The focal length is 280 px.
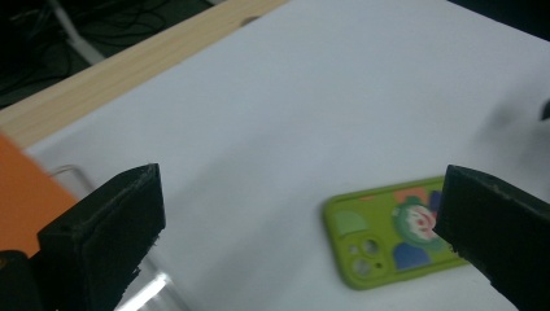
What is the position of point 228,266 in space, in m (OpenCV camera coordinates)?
(-0.036, 0.087, 0.220)

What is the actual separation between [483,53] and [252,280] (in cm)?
40.9

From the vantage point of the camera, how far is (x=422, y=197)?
245mm

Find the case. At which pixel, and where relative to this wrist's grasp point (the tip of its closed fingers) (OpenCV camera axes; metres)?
[396,230], offset (0.089, 0.053, 0.115)

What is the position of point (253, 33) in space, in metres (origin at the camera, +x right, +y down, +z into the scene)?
(-0.029, -0.165, 0.377)

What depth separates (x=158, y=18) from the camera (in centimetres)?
151.5

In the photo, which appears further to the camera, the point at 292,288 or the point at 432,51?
the point at 432,51

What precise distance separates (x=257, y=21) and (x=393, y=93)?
0.687 ft

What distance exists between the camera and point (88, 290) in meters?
0.056

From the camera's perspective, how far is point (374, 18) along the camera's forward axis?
0.406m

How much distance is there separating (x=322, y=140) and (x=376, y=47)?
0.176m

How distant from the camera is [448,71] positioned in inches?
13.86

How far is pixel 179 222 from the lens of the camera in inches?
9.33

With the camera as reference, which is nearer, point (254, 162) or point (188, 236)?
point (188, 236)

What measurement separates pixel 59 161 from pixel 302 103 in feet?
0.816

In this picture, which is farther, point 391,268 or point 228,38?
point 228,38

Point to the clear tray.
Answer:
(152, 288)

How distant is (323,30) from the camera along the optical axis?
0.386 metres

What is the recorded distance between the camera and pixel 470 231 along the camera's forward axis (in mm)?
77
